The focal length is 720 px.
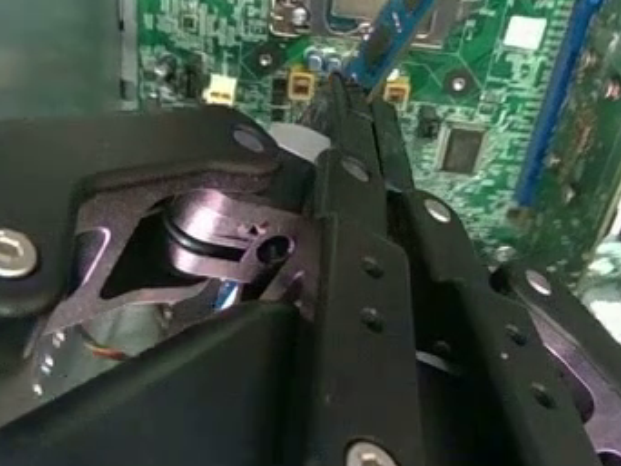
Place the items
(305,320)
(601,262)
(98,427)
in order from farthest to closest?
(601,262)
(305,320)
(98,427)

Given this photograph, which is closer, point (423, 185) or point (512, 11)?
point (512, 11)

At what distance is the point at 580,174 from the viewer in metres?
0.246

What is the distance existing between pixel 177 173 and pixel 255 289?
2.8 centimetres

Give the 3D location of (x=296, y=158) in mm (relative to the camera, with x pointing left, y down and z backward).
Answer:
(3, -14, -132)

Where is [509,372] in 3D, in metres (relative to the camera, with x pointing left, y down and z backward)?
(-0.024, 0.017, -0.090)

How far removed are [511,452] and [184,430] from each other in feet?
0.119

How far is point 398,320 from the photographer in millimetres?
90

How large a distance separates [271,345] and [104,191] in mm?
29

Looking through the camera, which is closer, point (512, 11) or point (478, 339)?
point (478, 339)

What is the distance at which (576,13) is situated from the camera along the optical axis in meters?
0.254

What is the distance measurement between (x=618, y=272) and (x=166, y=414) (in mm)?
302

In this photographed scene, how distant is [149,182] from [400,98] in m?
0.191

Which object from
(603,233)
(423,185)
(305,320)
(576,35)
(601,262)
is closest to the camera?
(305,320)

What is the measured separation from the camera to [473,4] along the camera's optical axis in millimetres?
258

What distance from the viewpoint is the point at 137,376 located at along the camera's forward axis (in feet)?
0.241

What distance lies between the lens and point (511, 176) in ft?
0.990

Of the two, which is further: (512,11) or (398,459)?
(512,11)

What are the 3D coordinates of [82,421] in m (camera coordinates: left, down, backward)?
(0.021, 0.017, -0.066)

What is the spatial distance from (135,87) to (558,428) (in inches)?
9.59

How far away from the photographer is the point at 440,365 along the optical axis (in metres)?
0.100

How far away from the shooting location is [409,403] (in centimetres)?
7.8

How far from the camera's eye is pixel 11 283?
0.071 m
